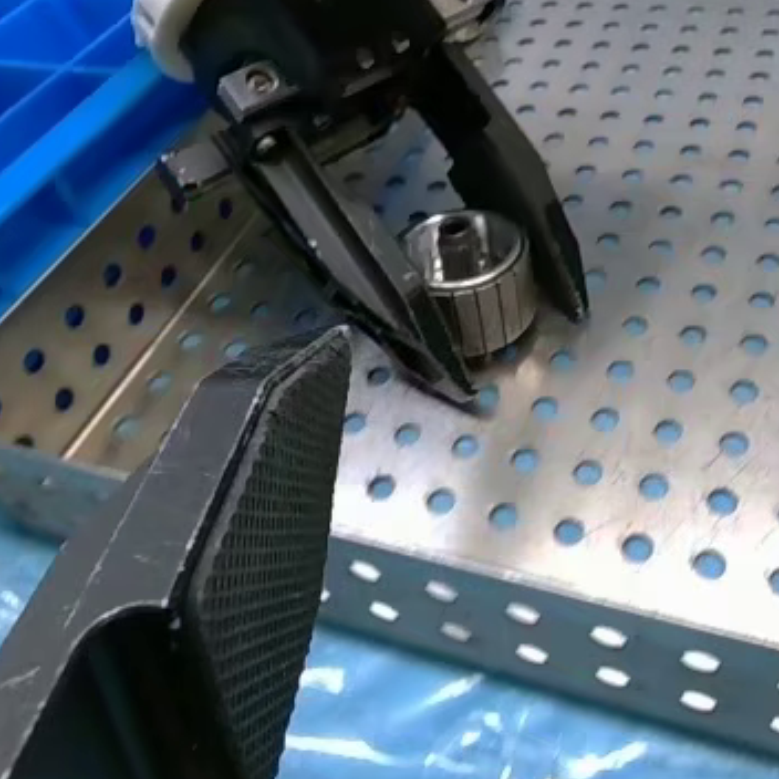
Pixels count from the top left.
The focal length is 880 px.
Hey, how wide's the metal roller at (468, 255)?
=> 2.7 cm, roughly.
